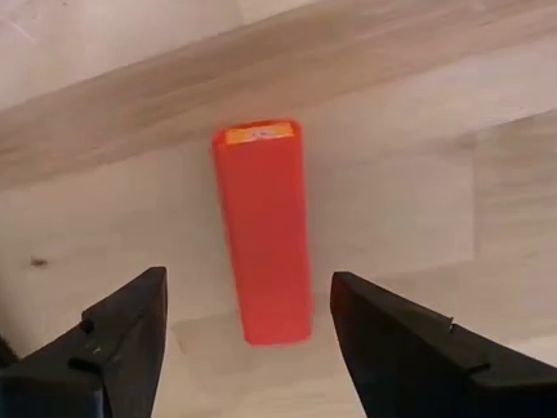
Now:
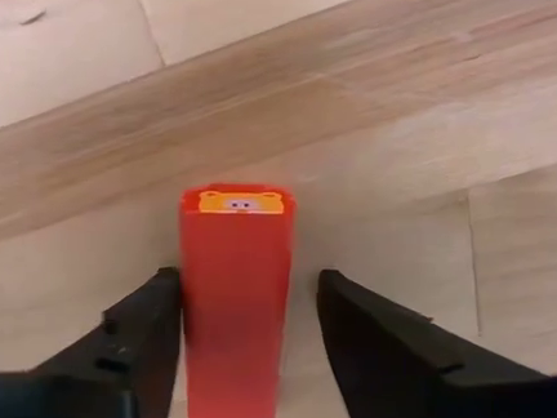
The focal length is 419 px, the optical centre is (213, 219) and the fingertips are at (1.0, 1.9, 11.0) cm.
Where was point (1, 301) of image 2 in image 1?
[86, 223]
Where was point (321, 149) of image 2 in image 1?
[360, 95]
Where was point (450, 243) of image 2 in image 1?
[455, 177]
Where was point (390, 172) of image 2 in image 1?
[412, 116]
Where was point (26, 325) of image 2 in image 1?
[103, 245]
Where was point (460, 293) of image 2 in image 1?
[461, 219]
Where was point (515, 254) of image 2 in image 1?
[510, 187]
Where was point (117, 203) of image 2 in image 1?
[190, 138]
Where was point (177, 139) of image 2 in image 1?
[244, 86]
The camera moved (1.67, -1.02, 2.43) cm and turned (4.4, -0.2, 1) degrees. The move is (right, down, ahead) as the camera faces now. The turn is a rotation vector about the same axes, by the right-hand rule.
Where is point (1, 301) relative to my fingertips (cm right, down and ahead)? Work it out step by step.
Same point in image 1: (86, 223)
Lens distortion: small
With the camera's turn undone = (86, 223) rotated by (-4.4, 0.2, -1) degrees = (87, 257)
Disparity in x = 87 - 1 = 86 px
Pixels from centre = 87 - 213 = -126 px
Depth = (focal length × move right - pixels from centre × move ahead) / disparity = (419 × 1.67 - (-126) × 2.43) / 86 = (699.73 - (-306.18)) / 86 = 1005.91 / 86 = 11.7 cm
Right of the camera = (x - centre x) × depth / focal length = (1 - 213) × 11.7 / 419 = -5.9 cm
Down from the camera = (y - centre y) × depth / focal length = (301 - 219) × 11.7 / 419 = 2.3 cm
Offset = (right, down, depth) - fingertips = (-5.9, 2.3, 11.7) - (1.0, 1.9, 11.0) = (-6.9, 0.4, 0.7) cm
Between the fingers? no
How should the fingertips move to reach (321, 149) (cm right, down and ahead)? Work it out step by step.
Same point in image 1: (360, 95)
Lens distortion: small
With the camera's turn undone = (360, 95) rotated by (-4.4, 0.2, -1) degrees = (357, 127)
Disparity in x = 357 - 321 = 36 px
Pixels from centre = 357 - 213 = 144 px
Depth = (focal length × move right - pixels from centre × move ahead) / disparity = (419 × 1.67 - 144 × 2.43) / 36 = (699.73 - 349.92) / 36 = 349.81 / 36 = 9.7 cm
Right of the camera = (x - centre x) × depth / focal length = (321 - 213) × 9.7 / 419 = 2.5 cm
Down from the camera = (y - centre y) × depth / focal length = (149 - 219) × 9.7 / 419 = -1.6 cm
Offset = (right, down, depth) - fingertips = (2.5, -1.6, 9.7) - (1.0, 1.9, 11.0) = (1.5, -3.5, -1.3) cm
Between the fingers? no
